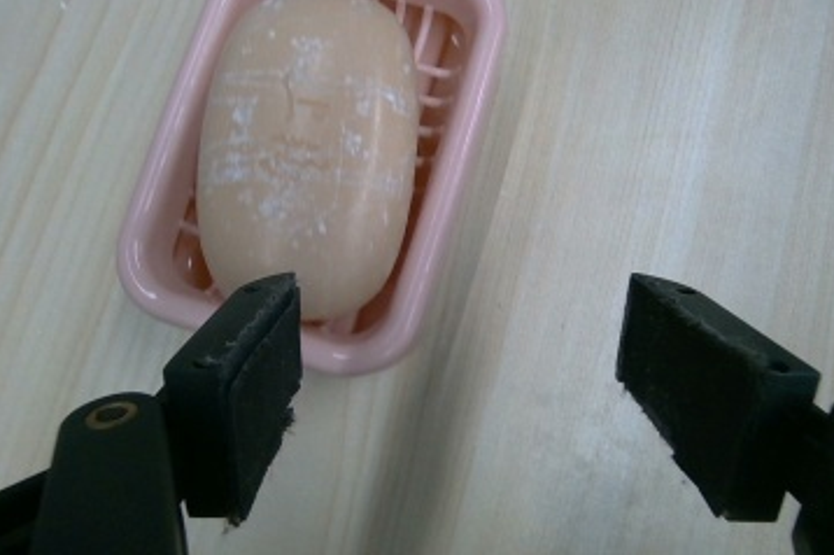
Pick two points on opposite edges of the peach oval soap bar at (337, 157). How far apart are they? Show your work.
True size ≈ 5.6 cm
Opposite edges: (200, 144), (414, 165)
Size in pixels = √((414 - 200)² + (165 - 144)²) = 215 px
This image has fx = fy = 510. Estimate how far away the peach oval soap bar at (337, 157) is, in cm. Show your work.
Distance = focal length · true size / size in pixels = 510 · 5.6 / 215 = 13.3 cm
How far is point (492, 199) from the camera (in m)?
0.17
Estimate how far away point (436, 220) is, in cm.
13.5
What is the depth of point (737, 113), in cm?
16.9
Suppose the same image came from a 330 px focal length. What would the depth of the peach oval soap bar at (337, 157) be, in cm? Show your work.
Distance = focal length · true size / size in pixels = 330 · 5.6 / 215 = 8.6 cm
